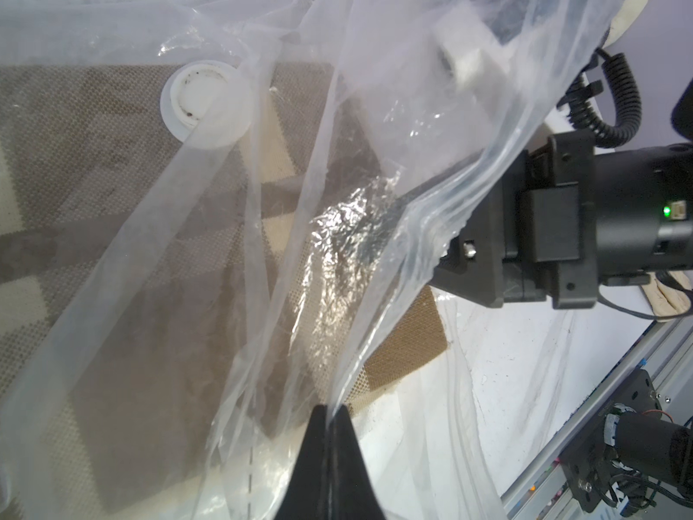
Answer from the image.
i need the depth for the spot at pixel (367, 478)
6.7 centimetres
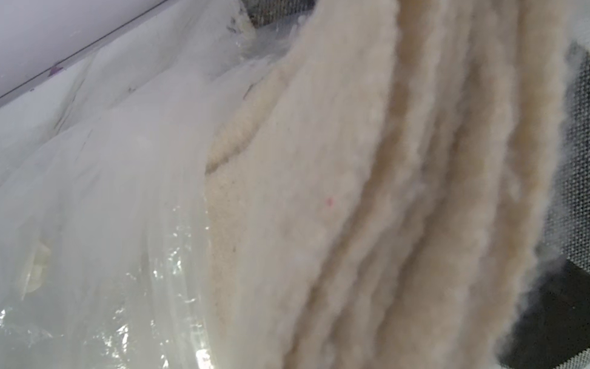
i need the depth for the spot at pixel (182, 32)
38.2 centimetres
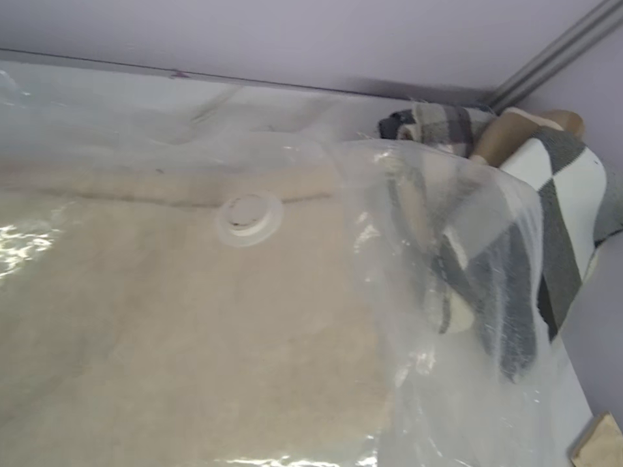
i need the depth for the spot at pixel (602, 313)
67.4 centimetres
